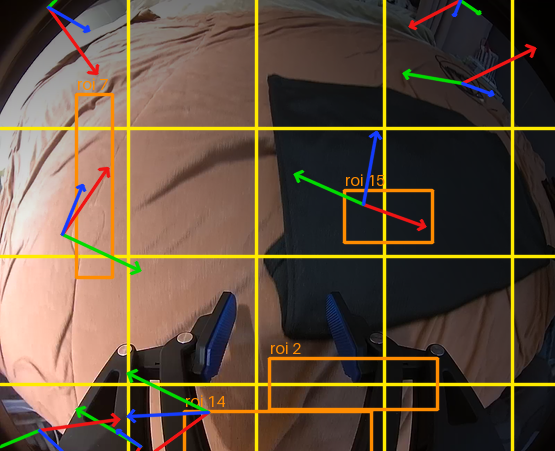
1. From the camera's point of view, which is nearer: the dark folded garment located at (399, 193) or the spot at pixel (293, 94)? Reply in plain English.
Of the spot at pixel (293, 94) and the dark folded garment located at (399, 193), the one nearer the lens is the dark folded garment located at (399, 193).
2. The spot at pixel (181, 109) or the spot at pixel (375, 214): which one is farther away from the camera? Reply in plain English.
Of the two, the spot at pixel (181, 109) and the spot at pixel (375, 214), the farther is the spot at pixel (181, 109).
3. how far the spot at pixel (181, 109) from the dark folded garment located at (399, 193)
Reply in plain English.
The vector from the spot at pixel (181, 109) to the dark folded garment located at (399, 193) has a length of 9.6in.
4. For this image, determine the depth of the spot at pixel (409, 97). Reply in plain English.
The distance between the camera and the spot at pixel (409, 97) comes out to 8.6in.
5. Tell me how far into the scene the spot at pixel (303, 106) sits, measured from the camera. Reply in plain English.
The camera is separated from the spot at pixel (303, 106) by 7.3in.
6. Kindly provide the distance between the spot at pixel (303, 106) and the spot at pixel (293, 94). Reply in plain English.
As the crow flies, the spot at pixel (303, 106) to the spot at pixel (293, 94) is 1.1in.
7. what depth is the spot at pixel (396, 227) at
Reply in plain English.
The estimated depth of the spot at pixel (396, 227) from the camera is 5.3in.
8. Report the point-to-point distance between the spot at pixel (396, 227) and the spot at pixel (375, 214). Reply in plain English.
The straight-line distance between the spot at pixel (396, 227) and the spot at pixel (375, 214) is 0.7in.
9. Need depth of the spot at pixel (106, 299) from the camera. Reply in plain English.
The camera sees the spot at pixel (106, 299) at a depth of 4.6in.
